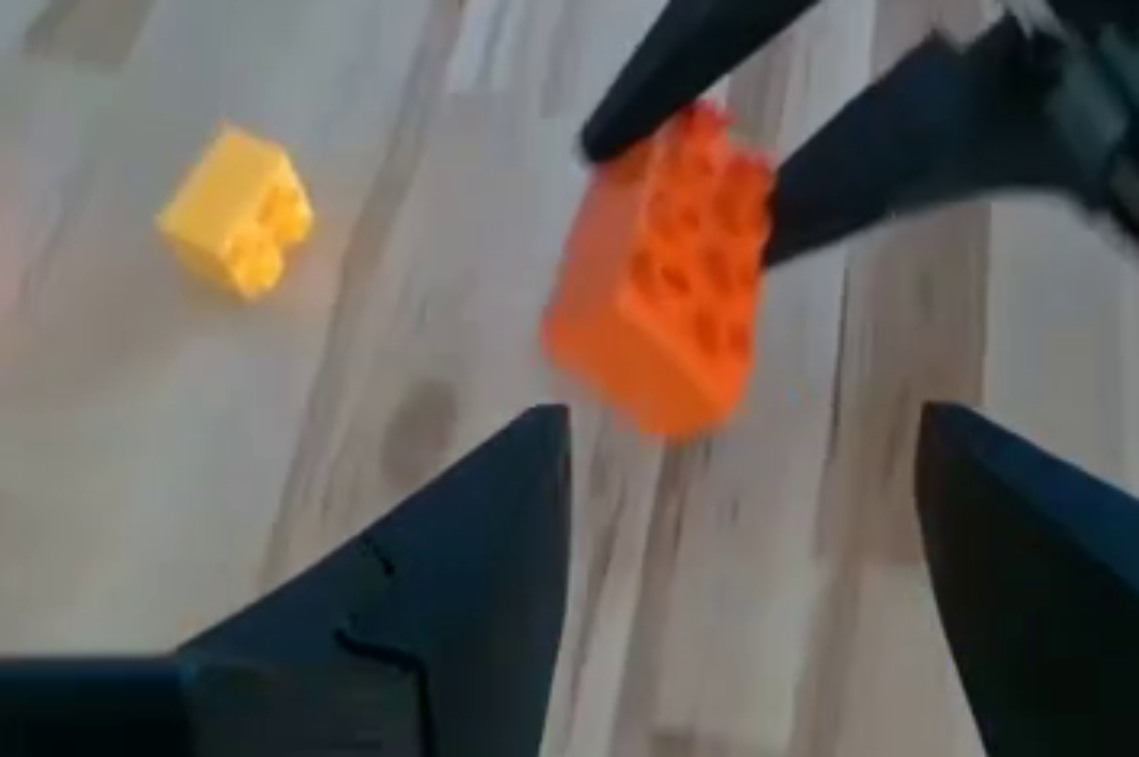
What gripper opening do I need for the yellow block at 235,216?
1.2 inches
